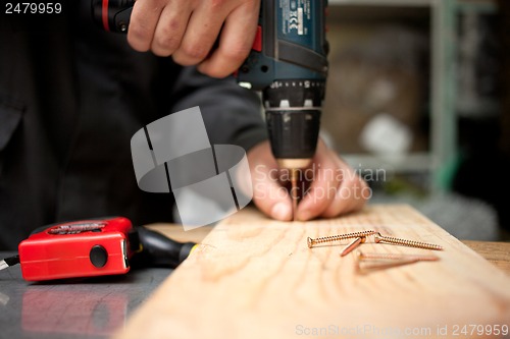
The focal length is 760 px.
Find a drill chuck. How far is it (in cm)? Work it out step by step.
Position in the image: (294, 119)
Edge pixels: (292, 167), (295, 79)
Apparent span = √((295 - 292)² + (167 - 79)²) = 88 px
Real span ≈ 8.2 cm
Distance = focal length · real span / apparent span = 760 · 8.2 / 88 = 70.8 cm
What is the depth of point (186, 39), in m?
0.697
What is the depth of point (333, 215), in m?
0.742
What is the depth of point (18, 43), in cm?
78.5
